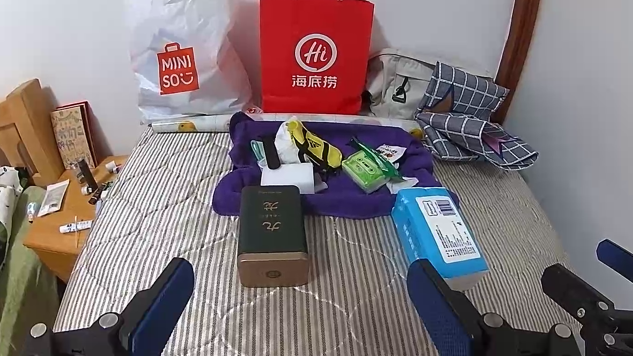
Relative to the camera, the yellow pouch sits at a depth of 0.479 m.
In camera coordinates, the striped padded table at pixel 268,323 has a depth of 0.301 m.
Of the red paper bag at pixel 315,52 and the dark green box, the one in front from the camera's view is the dark green box.
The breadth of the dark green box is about 0.078 m.
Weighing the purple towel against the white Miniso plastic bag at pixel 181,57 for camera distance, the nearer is the purple towel.
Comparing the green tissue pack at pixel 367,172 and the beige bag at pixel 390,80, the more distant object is the beige bag.
